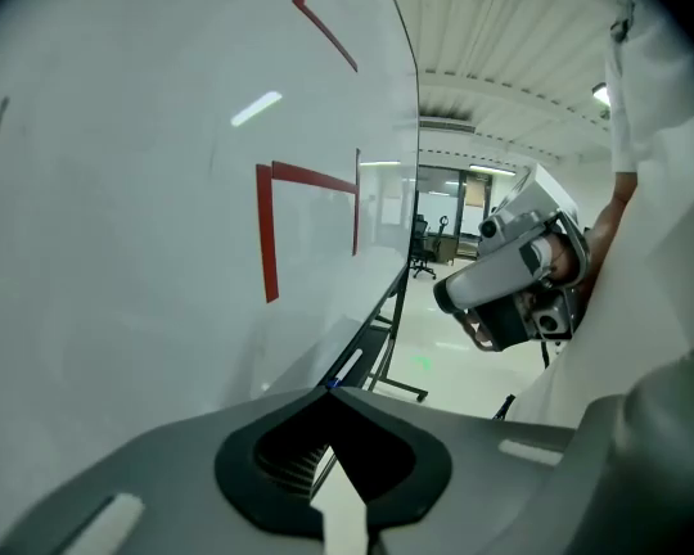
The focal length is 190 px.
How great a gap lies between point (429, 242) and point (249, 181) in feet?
15.411

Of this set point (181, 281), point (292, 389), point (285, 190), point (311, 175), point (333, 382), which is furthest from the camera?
point (333, 382)

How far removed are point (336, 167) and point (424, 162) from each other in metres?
5.345

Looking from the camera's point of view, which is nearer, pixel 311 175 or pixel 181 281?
pixel 181 281

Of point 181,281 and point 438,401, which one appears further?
point 438,401

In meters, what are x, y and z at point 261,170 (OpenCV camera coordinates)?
(-0.045, -0.059, 0.092)

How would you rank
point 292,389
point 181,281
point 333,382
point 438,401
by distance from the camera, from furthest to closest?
point 438,401, point 333,382, point 292,389, point 181,281

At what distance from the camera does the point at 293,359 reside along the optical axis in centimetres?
15.1

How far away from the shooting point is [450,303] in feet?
0.397

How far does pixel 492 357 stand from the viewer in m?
1.626

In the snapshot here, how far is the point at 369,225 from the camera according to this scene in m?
0.276

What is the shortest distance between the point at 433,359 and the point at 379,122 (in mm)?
1815

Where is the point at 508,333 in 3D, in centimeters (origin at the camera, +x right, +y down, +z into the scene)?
(15.2, 4.9, 15.0)

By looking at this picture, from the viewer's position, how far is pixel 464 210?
4.620m

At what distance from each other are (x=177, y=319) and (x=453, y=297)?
150 millimetres

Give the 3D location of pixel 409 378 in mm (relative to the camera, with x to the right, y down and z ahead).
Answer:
(500, 780, 1374)

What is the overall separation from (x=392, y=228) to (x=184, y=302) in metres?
0.433

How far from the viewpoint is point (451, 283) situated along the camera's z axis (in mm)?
119

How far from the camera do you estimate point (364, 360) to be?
271 millimetres

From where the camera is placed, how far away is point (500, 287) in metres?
0.115

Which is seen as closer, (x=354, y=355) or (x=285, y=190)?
(x=285, y=190)

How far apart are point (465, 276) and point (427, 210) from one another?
5295 mm

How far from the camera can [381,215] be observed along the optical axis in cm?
32.8
